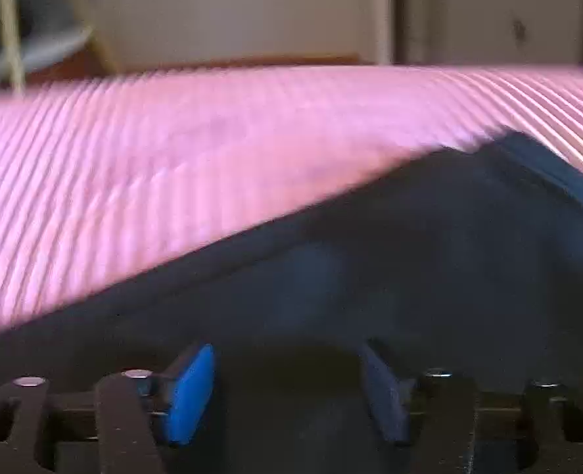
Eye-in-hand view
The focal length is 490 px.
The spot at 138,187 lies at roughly 23 cm from the camera.
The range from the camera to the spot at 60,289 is 18 cm.
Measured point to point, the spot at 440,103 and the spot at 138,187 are 17 cm apart.
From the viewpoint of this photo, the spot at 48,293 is 18 cm away.
